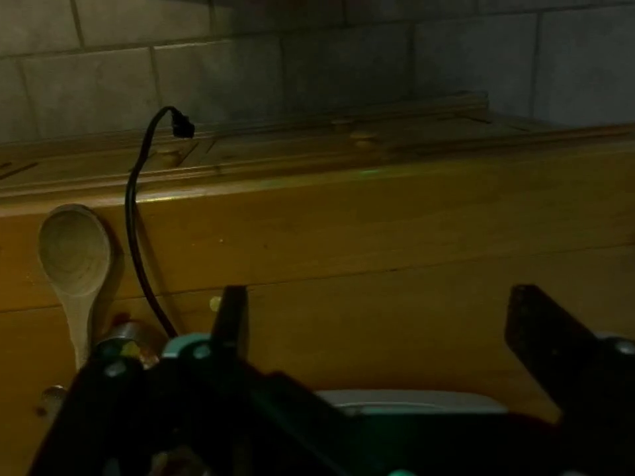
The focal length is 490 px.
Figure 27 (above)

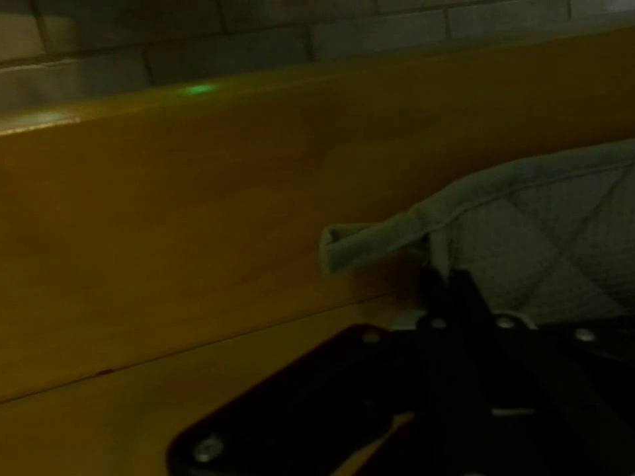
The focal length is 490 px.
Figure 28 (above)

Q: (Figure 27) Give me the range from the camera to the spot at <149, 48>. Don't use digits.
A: one thousand one hundred twenty-six millimetres
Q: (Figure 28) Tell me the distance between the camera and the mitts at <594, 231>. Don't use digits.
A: one hundred eighty millimetres
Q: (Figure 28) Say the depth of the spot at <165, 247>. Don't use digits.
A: one hundred sixty-eight millimetres
